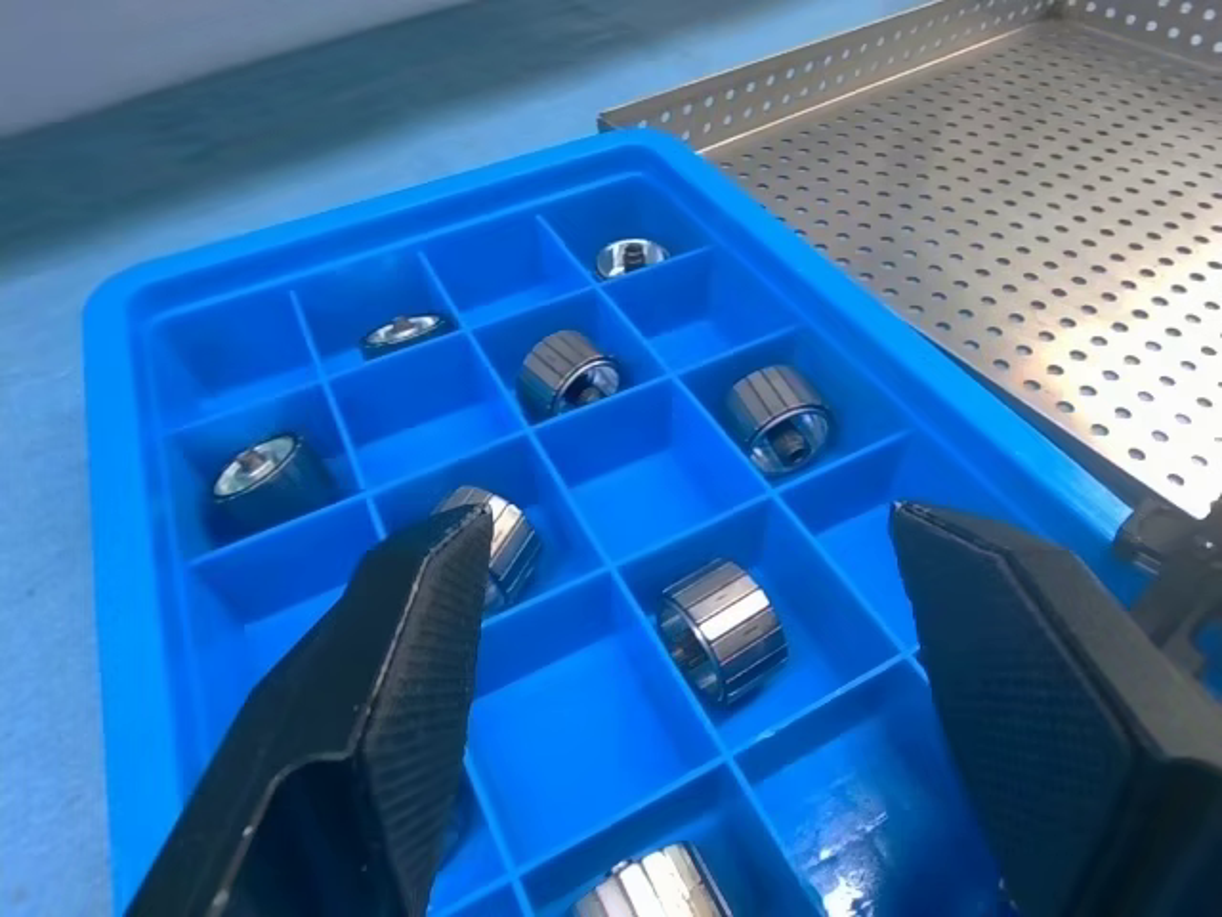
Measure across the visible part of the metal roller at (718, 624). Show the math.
Physical span ≈ 3.3 cm
Edge pixels: (686, 577), (757, 683)
Span in pixels = sqrt((757 - 686)^2 + (683 - 577)^2) = 128 px
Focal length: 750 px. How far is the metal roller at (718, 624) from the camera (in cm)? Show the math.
Depth = focal length * physical span / span in pixels = 750 * 3.3 / 128 = 19.3 cm
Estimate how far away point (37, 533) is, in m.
0.27
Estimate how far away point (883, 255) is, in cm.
36.4
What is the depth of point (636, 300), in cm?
29.4
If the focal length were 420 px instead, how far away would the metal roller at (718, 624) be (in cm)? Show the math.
Depth = focal length * physical span / span in pixels = 420 * 3.3 / 128 = 10.8 cm
